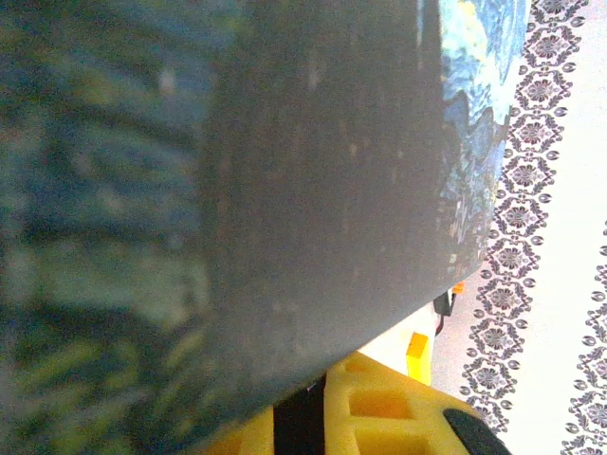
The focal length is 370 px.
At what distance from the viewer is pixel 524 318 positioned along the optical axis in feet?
1.70

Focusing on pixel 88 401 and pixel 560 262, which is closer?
pixel 88 401

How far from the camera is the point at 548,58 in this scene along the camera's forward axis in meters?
0.51

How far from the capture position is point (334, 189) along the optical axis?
0.06m

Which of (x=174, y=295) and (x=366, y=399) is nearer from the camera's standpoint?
(x=174, y=295)

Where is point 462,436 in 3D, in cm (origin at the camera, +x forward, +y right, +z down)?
(5.6, 2.5, 3.1)

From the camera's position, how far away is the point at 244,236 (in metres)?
0.05

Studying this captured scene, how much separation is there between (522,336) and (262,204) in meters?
0.59

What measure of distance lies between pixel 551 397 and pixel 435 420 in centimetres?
57.7

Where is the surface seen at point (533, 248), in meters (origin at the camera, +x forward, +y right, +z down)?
(0.516, 0.330, 0.025)

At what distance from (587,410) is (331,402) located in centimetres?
58.8

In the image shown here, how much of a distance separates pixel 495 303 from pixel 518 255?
0.252ft

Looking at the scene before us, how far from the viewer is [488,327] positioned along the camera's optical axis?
541 mm

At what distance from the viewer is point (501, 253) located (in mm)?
537

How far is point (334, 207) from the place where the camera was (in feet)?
0.21

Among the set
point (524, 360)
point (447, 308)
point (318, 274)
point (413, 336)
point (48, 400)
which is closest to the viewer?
point (48, 400)

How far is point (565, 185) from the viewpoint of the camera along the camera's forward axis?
19.68 inches
